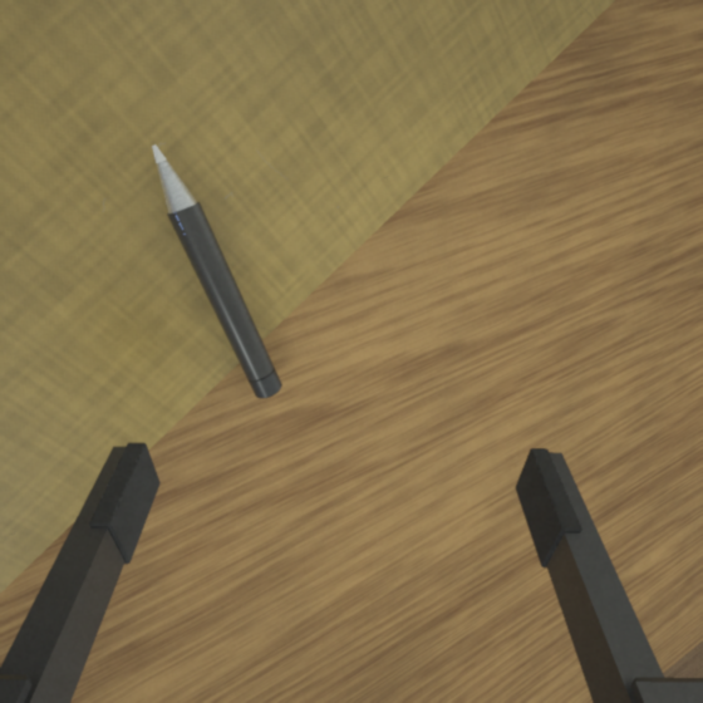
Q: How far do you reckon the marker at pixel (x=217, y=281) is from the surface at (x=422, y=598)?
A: 25.5 cm
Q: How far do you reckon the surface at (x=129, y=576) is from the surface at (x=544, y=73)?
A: 31.6 cm
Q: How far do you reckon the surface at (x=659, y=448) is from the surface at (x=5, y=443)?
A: 43.2 cm
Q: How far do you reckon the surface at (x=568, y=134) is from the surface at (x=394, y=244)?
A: 11.5 cm
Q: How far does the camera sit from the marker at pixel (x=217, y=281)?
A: 18.3 cm
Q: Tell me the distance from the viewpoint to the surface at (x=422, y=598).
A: 31.5 cm
